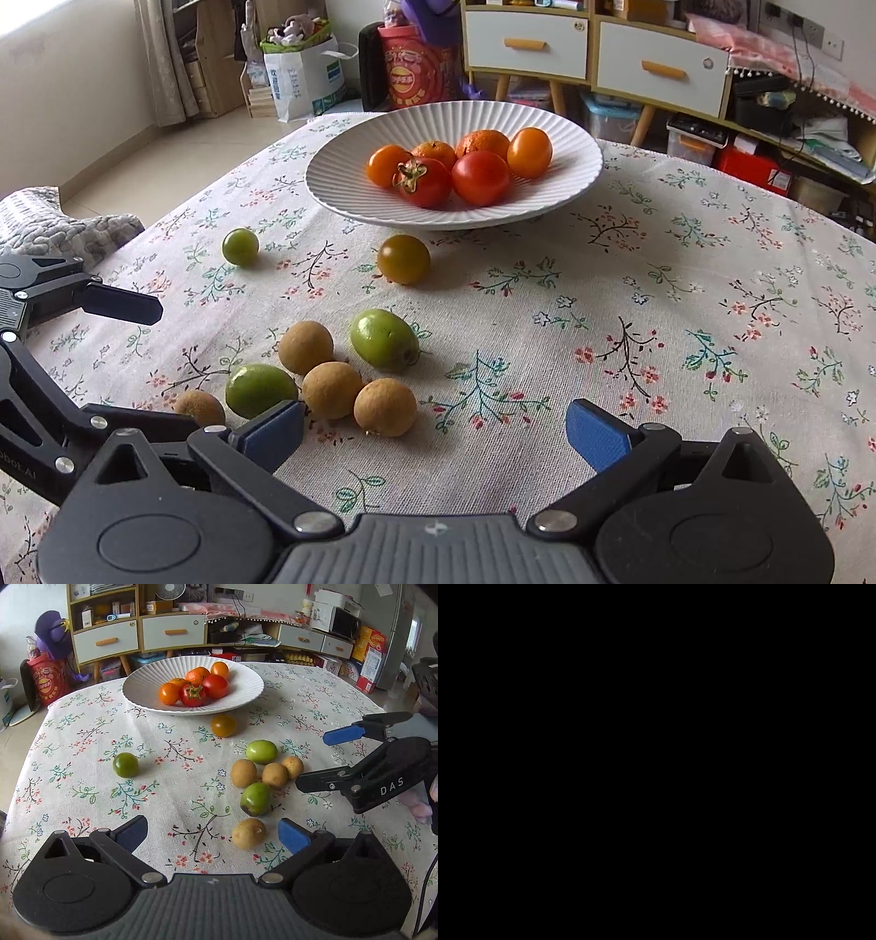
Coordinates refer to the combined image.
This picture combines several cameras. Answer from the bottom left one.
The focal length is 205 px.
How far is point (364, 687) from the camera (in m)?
1.343
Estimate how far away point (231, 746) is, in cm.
23.0
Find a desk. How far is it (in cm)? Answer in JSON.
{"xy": [81, 737], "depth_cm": 22.9}
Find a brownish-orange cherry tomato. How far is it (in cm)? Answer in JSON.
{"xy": [224, 725], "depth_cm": 22.5}
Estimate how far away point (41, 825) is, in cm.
14.3
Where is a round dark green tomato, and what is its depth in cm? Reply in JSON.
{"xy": [125, 764], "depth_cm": 18.0}
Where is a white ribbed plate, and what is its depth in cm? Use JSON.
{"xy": [247, 686], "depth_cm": 26.8}
